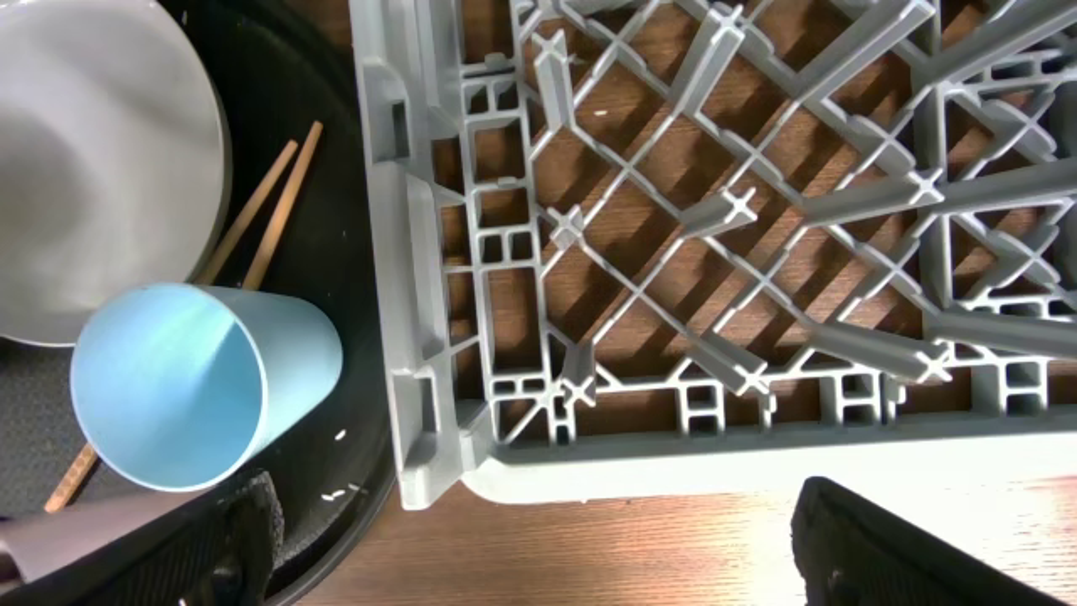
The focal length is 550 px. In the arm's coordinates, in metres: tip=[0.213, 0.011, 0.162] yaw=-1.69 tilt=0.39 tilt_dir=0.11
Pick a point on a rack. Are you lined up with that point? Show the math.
Rack: pixel (675, 253)
Where the gripper would land: (558, 397)
Gap right in the picture ≈ 0.049 m
Gap up in the picture ≈ 0.050 m
Picture right, in the arm's axes = (cos(yaw), sin(yaw)) = (cos(-1.69), sin(-1.69)) = (-0.119, -0.993)
Picture up, in the arm's axes = (-sin(yaw), cos(yaw)) = (0.993, -0.119)
Move = gap right × picture right + gap up × picture up = 0.049 × (-0.119, -0.993) + 0.050 × (0.993, -0.119) = (0.044, -0.055) m
Goal = tip + move = (0.213, 0.011) + (0.044, -0.055) = (0.257, -0.044) m
Distance to move = √(0.044² + (-0.055)²) = 0.070 m
Lined up (within 0.02 m)? 0.070 ≥ 0.02, so no
